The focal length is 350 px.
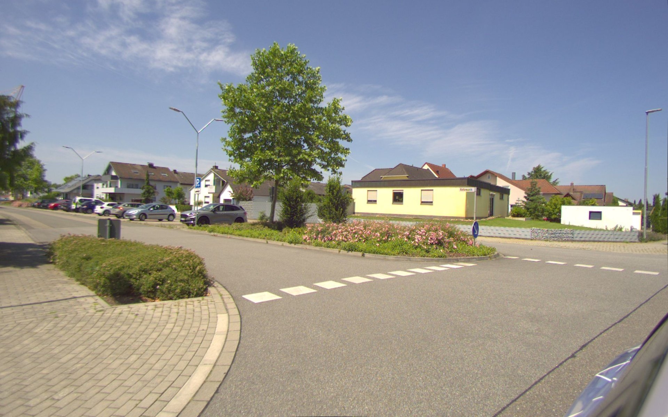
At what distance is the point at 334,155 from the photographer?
20458 mm

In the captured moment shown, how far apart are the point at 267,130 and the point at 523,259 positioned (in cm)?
1346

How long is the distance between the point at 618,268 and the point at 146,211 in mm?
29721

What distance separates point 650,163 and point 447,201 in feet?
43.2

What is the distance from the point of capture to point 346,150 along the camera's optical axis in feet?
62.6

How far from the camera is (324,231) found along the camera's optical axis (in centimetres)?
1392

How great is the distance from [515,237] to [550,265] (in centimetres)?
1240

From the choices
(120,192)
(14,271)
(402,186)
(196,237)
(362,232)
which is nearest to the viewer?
(14,271)

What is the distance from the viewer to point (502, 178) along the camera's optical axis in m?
63.3

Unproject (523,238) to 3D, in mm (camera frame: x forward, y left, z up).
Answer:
(20819, -11712, -1999)

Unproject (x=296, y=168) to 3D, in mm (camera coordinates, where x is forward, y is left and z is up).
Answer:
(18865, 1806, 1885)

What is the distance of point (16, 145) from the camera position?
9276 millimetres

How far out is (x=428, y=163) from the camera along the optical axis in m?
60.0

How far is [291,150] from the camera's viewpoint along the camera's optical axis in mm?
18098

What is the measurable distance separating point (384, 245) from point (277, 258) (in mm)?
3779

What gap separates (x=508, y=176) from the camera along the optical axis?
7194 centimetres

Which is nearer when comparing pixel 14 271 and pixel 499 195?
pixel 14 271

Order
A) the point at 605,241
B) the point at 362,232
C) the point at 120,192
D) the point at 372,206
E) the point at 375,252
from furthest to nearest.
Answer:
the point at 120,192 → the point at 372,206 → the point at 605,241 → the point at 362,232 → the point at 375,252

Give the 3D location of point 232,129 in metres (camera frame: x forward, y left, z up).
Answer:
(20.02, 5.61, 4.18)

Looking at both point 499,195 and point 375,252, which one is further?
point 499,195

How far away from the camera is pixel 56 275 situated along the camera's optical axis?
21.9ft

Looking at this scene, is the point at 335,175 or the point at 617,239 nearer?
the point at 335,175

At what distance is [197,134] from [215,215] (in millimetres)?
7041
